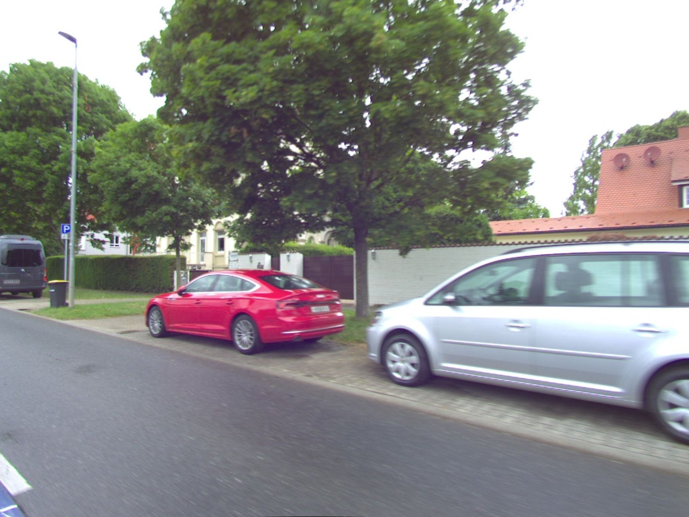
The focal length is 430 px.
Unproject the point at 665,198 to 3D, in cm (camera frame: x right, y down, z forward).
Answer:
(1738, -317, 2465)

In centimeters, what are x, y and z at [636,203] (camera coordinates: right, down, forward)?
(1627, -298, 2530)

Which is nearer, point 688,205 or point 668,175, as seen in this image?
point 688,205

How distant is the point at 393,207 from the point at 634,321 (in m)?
6.53

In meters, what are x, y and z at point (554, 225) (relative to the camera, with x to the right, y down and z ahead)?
(12.03, -1.85, 25.72)

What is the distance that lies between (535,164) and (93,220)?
24.2 m

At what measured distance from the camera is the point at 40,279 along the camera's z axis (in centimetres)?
1829

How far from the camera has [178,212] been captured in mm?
13990

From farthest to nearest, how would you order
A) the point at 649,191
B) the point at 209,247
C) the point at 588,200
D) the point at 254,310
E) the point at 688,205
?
the point at 588,200, the point at 209,247, the point at 649,191, the point at 688,205, the point at 254,310

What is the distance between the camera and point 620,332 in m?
3.89

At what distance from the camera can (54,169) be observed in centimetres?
1956

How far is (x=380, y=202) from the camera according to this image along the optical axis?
9998mm

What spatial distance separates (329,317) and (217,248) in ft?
92.2

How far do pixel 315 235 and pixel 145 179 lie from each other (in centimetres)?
628

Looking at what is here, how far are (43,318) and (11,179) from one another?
1455 centimetres

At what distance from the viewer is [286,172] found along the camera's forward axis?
833cm

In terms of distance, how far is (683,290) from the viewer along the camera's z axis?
371cm

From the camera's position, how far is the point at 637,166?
26.7m

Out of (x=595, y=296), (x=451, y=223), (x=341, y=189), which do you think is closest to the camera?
(x=595, y=296)

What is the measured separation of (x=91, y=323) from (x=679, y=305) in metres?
11.8

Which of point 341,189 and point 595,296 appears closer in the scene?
point 595,296

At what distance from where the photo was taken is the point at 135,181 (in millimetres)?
13609

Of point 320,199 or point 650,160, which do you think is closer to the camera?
point 320,199
